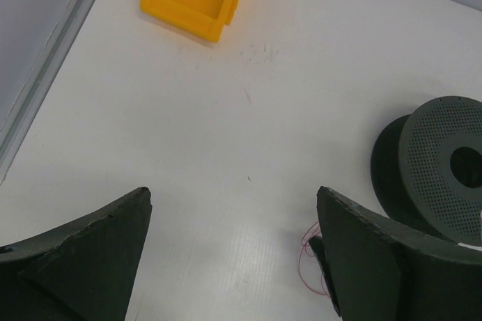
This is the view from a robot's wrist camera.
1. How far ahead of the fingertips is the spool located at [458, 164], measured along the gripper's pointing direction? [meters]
Approx. 0.182 meters.
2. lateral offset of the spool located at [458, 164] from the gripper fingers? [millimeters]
310 millimeters to the right.
